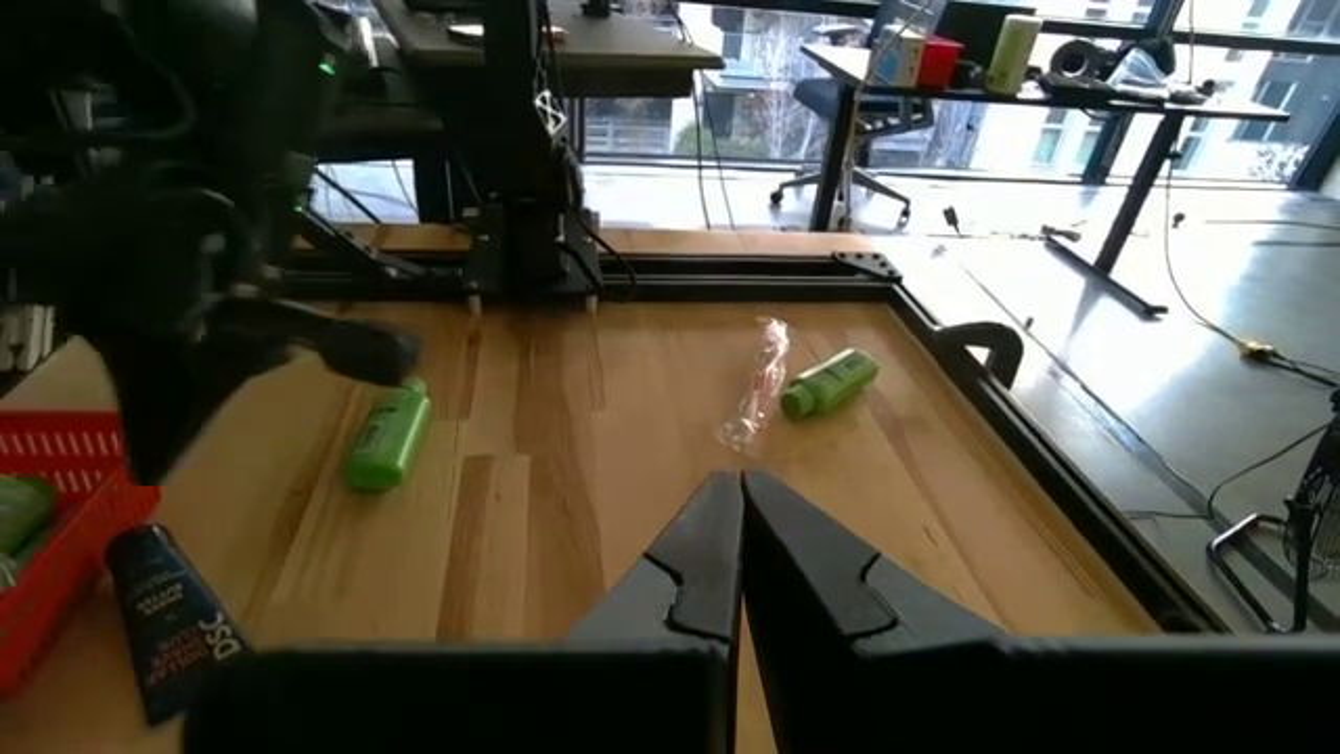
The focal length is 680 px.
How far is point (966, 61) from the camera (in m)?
2.309
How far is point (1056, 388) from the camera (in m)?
2.260
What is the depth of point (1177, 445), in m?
2.033
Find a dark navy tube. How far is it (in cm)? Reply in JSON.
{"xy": [158, 600], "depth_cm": 32.5}
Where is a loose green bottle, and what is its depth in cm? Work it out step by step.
Location: (390, 436)
Opposite edges: (364, 423), (415, 449)
Size in the image = √((415 − 364)² + (449 − 423)²) = 57 px
Actual size ≈ 3.9 cm
Distance from the camera = focal length × actual size ÷ size in the image = 680 × 3.9 ÷ 57 = 46.5 cm
